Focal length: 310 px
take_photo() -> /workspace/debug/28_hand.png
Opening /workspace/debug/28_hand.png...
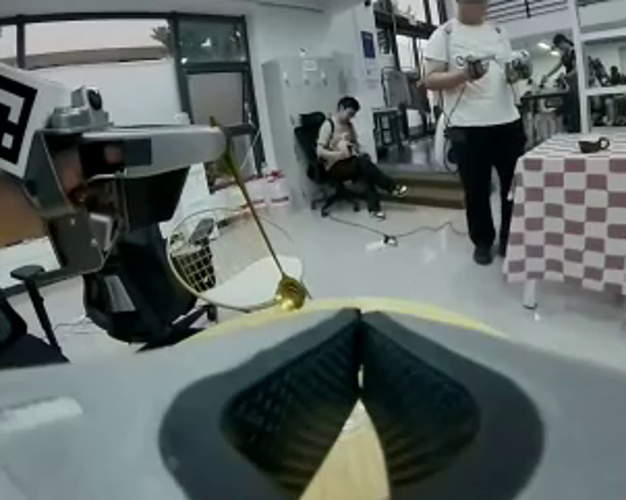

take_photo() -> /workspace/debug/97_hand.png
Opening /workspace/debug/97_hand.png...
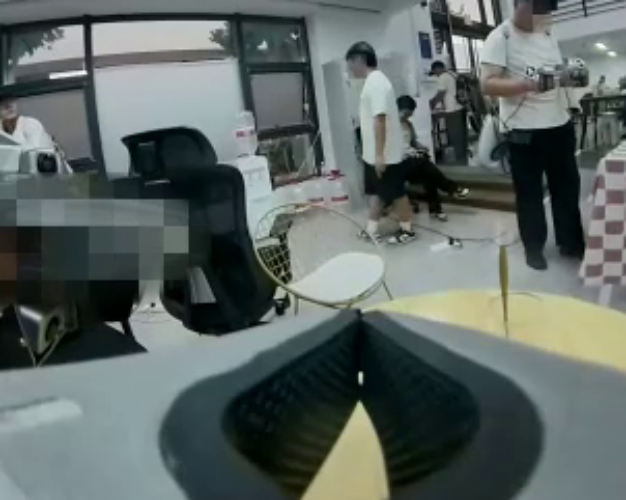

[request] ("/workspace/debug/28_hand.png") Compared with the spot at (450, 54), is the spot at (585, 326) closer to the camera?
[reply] yes
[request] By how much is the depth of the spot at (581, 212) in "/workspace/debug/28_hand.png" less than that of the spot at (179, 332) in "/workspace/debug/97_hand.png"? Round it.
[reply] 1.0 m
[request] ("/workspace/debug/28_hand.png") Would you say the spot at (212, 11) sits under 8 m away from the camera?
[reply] yes
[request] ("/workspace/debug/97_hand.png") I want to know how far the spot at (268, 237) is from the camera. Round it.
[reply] 1.5 m
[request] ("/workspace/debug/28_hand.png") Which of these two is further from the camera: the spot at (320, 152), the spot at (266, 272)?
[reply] the spot at (320, 152)
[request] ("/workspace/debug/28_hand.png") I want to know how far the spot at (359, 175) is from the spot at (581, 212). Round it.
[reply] 2.3 m
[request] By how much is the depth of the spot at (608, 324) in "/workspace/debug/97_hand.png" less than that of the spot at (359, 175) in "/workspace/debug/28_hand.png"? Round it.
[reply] 2.7 m
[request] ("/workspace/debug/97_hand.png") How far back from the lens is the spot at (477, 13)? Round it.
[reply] 4.8 m
